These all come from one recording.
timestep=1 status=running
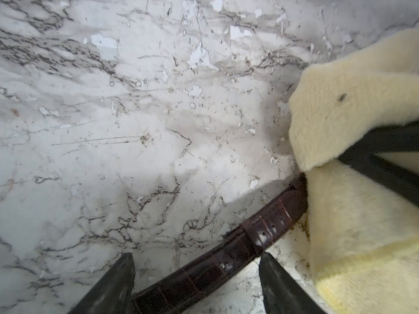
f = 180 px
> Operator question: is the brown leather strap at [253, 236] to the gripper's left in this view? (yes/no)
no
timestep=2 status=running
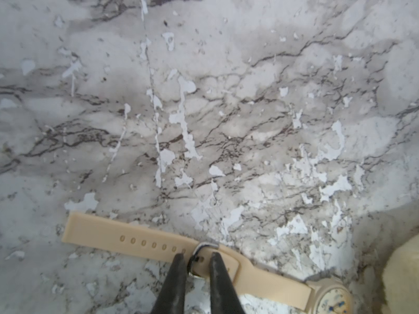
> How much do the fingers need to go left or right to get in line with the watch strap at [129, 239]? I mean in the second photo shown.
left by 3.3 cm
